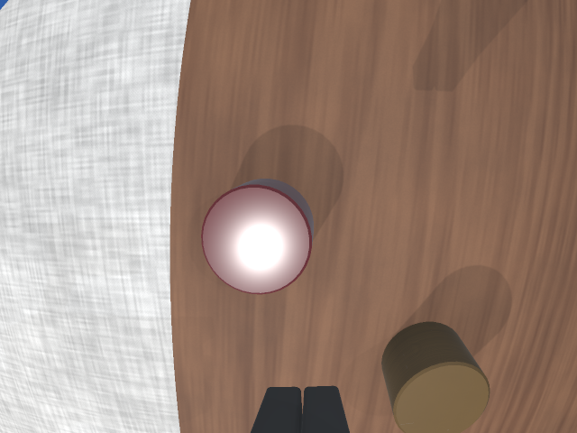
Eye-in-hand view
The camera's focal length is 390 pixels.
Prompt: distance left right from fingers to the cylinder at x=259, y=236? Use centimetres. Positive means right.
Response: -2.3

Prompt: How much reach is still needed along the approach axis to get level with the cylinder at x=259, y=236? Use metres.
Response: 0.087

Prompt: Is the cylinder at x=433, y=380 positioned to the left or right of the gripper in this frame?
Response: right

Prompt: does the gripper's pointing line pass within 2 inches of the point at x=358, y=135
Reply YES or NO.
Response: NO

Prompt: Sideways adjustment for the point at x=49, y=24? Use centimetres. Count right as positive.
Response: -17.3

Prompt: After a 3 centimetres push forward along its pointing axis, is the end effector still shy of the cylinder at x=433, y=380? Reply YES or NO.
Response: YES

